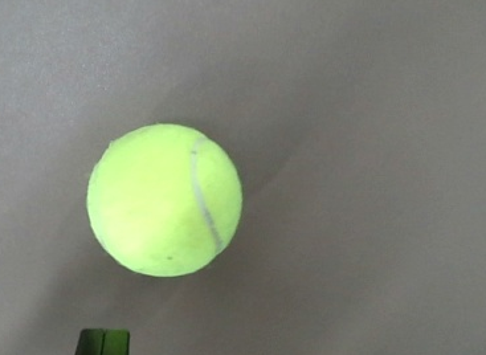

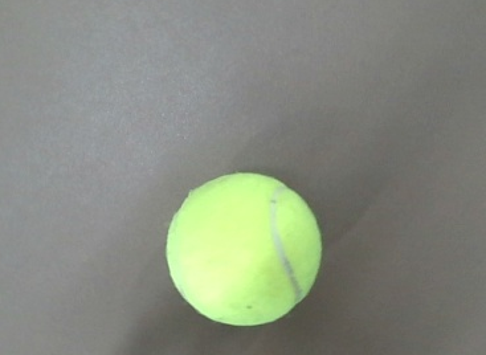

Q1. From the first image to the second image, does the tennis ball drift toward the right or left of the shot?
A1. right

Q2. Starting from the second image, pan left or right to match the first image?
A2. right

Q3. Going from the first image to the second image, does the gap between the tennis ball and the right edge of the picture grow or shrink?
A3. shrink

